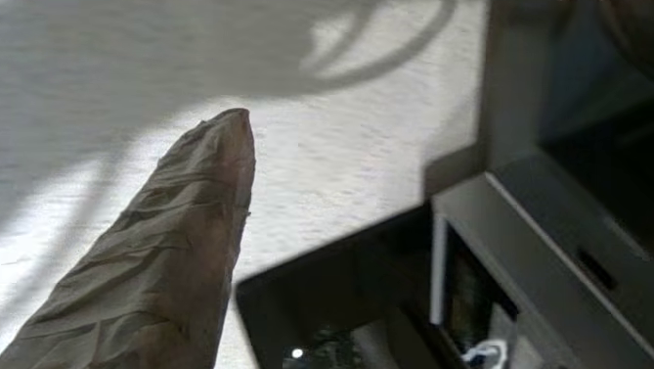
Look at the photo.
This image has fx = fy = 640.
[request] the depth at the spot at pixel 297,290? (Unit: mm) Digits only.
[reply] 354
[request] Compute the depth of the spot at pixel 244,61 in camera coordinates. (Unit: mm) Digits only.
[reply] 263
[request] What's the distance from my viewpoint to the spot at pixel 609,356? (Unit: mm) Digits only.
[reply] 241
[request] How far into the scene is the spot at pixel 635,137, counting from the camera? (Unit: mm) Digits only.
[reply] 268
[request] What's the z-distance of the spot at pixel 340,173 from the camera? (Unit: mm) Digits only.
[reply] 321
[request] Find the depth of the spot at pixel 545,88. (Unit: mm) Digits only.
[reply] 257
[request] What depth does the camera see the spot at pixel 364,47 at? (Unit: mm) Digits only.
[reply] 279
